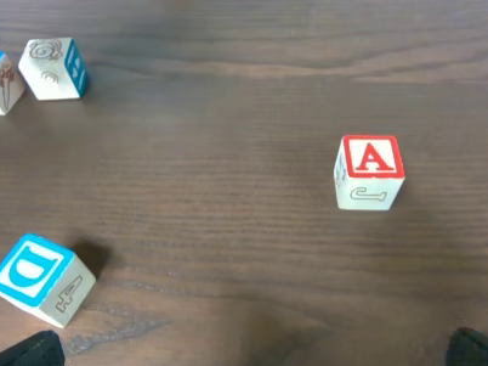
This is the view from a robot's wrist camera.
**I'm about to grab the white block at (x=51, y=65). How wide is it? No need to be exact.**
About 4 cm, judging by the image.

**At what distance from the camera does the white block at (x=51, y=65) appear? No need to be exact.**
It's 25 cm away.

